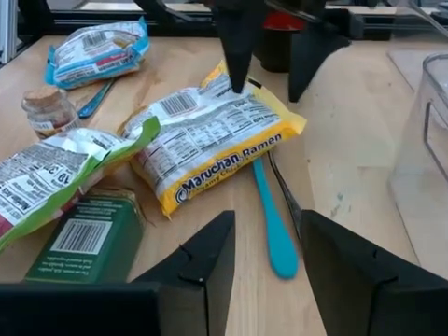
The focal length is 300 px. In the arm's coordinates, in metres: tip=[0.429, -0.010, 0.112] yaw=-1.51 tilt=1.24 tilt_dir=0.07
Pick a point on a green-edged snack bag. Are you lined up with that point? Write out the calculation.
Green-edged snack bag: at (50, 177)
Spot straight below the gripper: below the picture
Gap right in the picture ≈ -0.124 m
Gap up in the picture ≈ 0.063 m
Picture right, in the arm's axes = (cos(yaw), sin(yaw)) = (cos(-1.51), sin(-1.51)) = (0.061, -0.998)
Picture up, in the arm's axes = (-sin(yaw), cos(yaw)) = (0.998, 0.061)
Move = gap right × picture right + gap up × picture up = -0.124 × (0.061, -0.998) + 0.063 × (0.998, 0.061) = (0.055, 0.128) m
New position = tip + move = (0.429, -0.010) + (0.055, 0.128) = (0.484, 0.118) m
Length of the move = √(0.055² + 0.128²) = 0.139 m
Lined up (within 0.02 m)? 0.139 ≥ 0.02, so no
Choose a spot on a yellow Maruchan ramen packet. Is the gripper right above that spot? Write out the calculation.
Yellow Maruchan ramen packet: at (218, 140)
Spot straight below the gripper: below the picture
Gap right in the picture ≈ -0.027 m
Gap up in the picture ≈ 0.130 m
Picture right, in the arm's axes = (cos(yaw), sin(yaw)) = (cos(-1.51), sin(-1.51)) = (0.061, -0.998)
Picture up, in the arm's axes = (-sin(yaw), cos(yaw)) = (0.998, 0.061)
Move = gap right × picture right + gap up × picture up = -0.027 × (0.061, -0.998) + 0.130 × (0.998, 0.061) = (0.128, 0.035) m
New position = tip + move = (0.429, -0.010) + (0.128, 0.035) = (0.557, 0.025) m
Length of the move = √(0.128² + 0.035²) = 0.133 m
Lined up (within 0.02 m)? 0.133 ≥ 0.02, so no
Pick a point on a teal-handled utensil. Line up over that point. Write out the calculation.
Teal-handled utensil: at (273, 224)
Spot straight below the gripper: below the picture
Gap right in the picture ≈ 0.015 m
Gap up in the picture ≈ 0.077 m
Picture right, in the arm's axes = (cos(yaw), sin(yaw)) = (cos(-1.51), sin(-1.51)) = (0.061, -0.998)
Picture up, in the arm's axes = (-sin(yaw), cos(yaw)) = (0.998, 0.061)
Move = gap right × picture right + gap up × picture up = 0.015 × (0.061, -0.998) + 0.077 × (0.998, 0.061) = (0.078, -0.010) m
New position = tip + move = (0.429, -0.010) + (0.078, -0.010) = (0.507, -0.020) m
Length of the move = √(0.078² + (-0.010)²) = 0.079 m
Already lined up (within 0.02 m)? 0.079 ≥ 0.02, so no
